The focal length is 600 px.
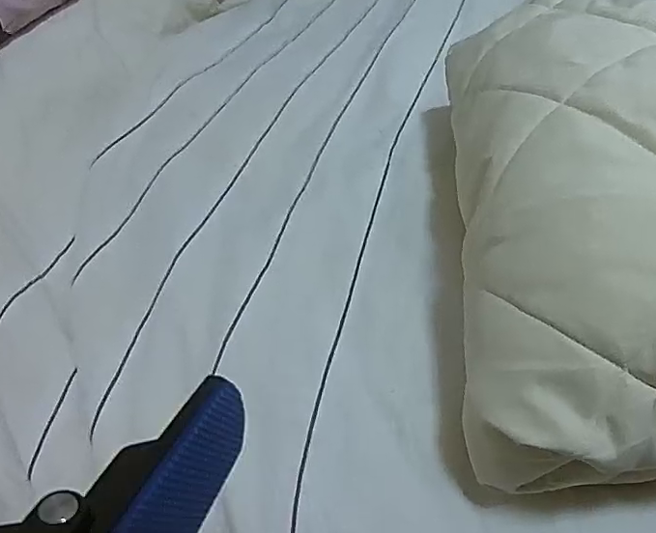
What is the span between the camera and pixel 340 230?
1.216 feet

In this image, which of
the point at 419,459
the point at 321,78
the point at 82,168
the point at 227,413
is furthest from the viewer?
the point at 321,78

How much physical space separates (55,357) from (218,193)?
16.6cm

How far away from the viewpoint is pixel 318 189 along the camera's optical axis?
1.332 feet

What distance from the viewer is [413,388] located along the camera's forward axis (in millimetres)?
275

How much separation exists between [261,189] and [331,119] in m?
0.10

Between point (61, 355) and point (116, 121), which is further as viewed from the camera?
point (116, 121)

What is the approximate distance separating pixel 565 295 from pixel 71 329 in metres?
0.26

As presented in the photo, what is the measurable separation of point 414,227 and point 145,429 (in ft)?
0.66

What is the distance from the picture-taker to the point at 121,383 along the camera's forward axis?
288 mm

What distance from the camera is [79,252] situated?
356 millimetres

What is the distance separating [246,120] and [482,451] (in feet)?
1.18

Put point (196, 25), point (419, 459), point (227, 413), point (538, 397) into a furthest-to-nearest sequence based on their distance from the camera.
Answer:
point (196, 25) > point (419, 459) > point (538, 397) > point (227, 413)

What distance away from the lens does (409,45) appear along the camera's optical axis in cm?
56.6

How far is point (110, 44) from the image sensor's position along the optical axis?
50.6 cm

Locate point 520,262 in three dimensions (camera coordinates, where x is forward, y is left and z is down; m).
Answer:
(0.212, -0.071, -0.001)

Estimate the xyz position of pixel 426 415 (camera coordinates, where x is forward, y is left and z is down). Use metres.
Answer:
(0.262, -0.043, 0.068)

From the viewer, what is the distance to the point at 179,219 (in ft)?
1.26

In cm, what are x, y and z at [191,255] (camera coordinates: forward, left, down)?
(35.8, 8.4, -0.6)

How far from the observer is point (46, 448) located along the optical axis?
0.27m

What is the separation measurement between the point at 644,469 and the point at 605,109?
15.3cm

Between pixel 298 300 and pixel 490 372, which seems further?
pixel 298 300

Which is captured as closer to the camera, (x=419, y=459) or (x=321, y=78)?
(x=419, y=459)
